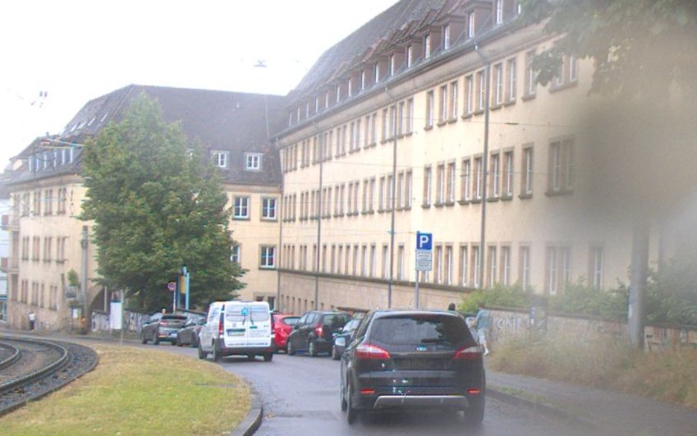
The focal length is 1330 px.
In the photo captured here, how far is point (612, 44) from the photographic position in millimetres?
18599

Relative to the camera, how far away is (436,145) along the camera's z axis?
67713 millimetres

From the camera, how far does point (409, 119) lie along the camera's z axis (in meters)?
73.3

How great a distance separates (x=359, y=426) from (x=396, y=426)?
0.55 meters

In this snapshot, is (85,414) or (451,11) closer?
(85,414)

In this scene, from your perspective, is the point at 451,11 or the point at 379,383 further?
the point at 451,11

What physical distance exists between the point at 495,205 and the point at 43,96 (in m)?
26.4

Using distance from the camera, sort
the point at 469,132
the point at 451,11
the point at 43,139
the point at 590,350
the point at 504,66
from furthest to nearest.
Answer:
the point at 451,11 → the point at 469,132 → the point at 504,66 → the point at 43,139 → the point at 590,350

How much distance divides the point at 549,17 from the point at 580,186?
1271 inches

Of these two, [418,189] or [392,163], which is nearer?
[418,189]

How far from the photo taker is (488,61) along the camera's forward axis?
59071 mm

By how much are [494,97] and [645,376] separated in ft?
125

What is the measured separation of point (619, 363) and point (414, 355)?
8066 mm

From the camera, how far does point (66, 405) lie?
1977 cm

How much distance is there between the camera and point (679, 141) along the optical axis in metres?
40.5

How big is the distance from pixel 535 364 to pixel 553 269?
77.7 feet

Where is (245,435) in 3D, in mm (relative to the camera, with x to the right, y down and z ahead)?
(-1126, 2274, 14655)

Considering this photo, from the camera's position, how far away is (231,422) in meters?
16.4

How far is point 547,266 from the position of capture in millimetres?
51395

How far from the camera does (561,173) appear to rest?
50.2 metres

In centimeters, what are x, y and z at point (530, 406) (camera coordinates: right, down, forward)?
(278, 274, 2008)

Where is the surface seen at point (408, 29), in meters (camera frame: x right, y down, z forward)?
(3.64, -10.81, 80.47)

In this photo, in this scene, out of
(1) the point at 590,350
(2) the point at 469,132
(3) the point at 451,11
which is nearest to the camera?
(1) the point at 590,350
